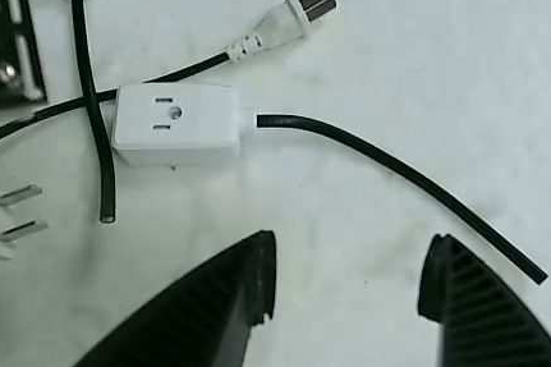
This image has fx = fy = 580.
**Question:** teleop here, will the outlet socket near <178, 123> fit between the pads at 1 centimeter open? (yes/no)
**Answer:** no

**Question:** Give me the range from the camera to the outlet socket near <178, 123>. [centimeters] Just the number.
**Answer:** 22.1

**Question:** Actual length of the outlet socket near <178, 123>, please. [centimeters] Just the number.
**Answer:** 4.8

